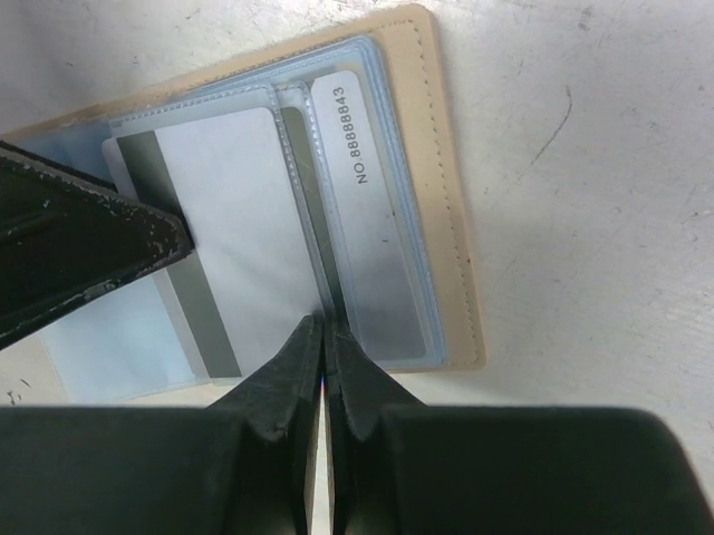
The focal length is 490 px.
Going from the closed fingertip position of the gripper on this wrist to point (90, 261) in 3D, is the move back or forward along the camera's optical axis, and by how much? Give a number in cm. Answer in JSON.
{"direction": "back", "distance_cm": 2.5}

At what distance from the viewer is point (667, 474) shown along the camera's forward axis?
31 millimetres

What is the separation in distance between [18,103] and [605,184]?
7.17 inches

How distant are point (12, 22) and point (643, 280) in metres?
0.20

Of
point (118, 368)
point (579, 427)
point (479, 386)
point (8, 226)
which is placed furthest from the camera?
point (118, 368)

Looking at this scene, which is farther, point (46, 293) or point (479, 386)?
point (479, 386)

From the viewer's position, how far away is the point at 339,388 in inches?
3.45

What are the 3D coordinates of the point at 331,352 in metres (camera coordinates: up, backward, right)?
(-0.019, -0.109, -0.006)

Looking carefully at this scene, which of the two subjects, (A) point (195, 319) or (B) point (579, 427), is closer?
(B) point (579, 427)

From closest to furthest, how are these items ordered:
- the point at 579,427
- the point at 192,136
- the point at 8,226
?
the point at 579,427
the point at 8,226
the point at 192,136

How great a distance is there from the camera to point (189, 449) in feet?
0.10

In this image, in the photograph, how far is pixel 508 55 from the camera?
11.9 cm

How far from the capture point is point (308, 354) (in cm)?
10.5

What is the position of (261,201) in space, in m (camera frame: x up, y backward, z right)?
(0.019, -0.140, -0.028)

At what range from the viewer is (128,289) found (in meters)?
0.17

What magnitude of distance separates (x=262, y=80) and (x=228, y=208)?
0.04 meters

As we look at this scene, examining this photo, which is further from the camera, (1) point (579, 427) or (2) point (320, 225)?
(2) point (320, 225)

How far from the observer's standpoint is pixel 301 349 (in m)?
0.11

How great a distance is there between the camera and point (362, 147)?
13.1 cm

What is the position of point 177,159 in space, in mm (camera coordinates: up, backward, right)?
(32, -140, -53)

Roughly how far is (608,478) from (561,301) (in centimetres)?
11.8

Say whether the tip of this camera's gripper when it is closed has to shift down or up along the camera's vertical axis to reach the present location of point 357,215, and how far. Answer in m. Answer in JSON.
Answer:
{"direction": "up", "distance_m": 0.033}

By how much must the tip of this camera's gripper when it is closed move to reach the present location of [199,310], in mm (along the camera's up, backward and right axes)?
(4, -11, -42)

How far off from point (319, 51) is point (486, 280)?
0.08m

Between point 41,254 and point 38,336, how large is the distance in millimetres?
103

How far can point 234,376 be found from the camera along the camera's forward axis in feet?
0.55

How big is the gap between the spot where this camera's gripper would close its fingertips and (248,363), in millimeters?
34
